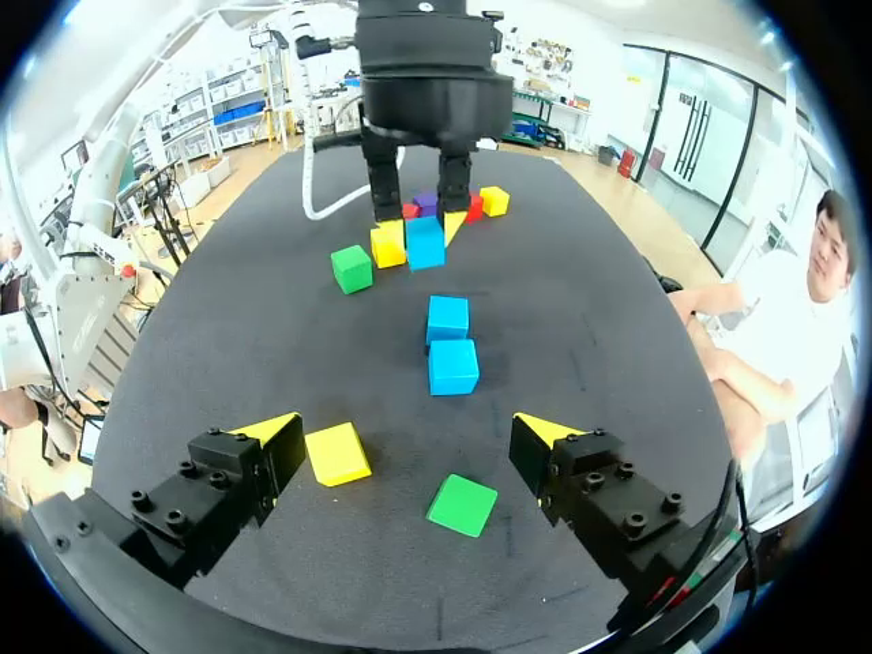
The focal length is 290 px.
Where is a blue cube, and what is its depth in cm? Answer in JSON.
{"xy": [453, 364], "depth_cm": 18.9}
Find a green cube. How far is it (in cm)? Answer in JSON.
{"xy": [461, 507], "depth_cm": 12.8}
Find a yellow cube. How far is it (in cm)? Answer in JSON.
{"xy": [334, 448], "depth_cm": 14.7}
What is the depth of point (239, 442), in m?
0.063
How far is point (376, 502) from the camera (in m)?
0.153
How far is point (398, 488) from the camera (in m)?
0.159
